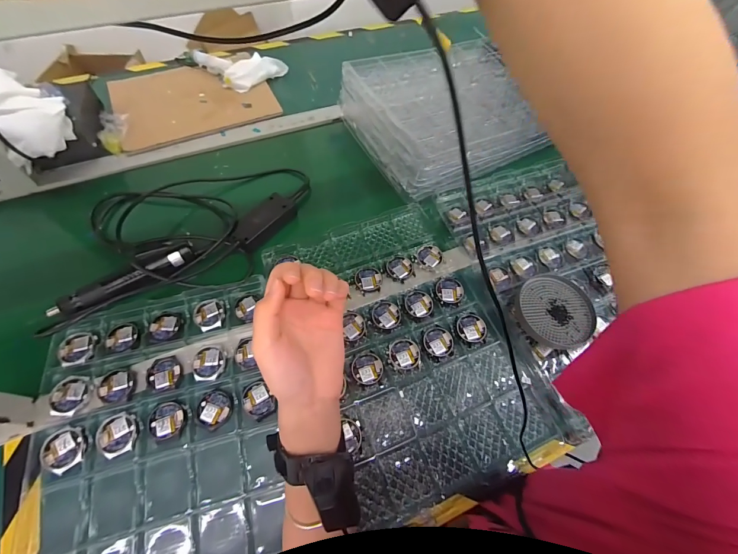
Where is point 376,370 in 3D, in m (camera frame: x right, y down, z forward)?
(0.011, 0.135, 0.479)

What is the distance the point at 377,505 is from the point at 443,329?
9.74 inches

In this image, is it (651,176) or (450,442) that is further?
(450,442)

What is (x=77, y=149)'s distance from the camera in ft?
2.013

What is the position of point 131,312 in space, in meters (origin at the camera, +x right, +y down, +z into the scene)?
(-0.371, 0.056, 0.519)

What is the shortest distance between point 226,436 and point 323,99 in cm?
72.3

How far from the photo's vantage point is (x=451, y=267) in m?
0.570

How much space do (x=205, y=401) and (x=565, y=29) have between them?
0.513 m

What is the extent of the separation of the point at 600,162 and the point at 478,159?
51.2cm

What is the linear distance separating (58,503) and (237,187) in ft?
1.724

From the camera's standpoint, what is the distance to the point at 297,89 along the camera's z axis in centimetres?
79.6

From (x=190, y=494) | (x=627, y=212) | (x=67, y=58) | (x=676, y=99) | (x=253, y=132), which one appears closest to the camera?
(x=676, y=99)

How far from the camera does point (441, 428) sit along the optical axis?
453mm

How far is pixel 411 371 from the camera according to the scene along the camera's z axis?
1.593 ft

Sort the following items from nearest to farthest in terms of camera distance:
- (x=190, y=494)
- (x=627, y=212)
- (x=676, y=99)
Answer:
(x=676, y=99), (x=627, y=212), (x=190, y=494)

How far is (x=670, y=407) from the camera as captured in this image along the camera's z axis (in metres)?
0.153

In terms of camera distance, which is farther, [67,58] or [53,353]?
[67,58]

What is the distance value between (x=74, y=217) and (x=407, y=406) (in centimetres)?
79.7

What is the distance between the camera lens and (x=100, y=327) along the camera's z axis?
19.38 inches

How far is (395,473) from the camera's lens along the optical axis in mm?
427

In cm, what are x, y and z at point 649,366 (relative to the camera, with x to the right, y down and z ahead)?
(13.4, 4.3, 15.9)

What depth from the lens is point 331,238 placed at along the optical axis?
0.585 m

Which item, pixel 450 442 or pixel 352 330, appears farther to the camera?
pixel 352 330
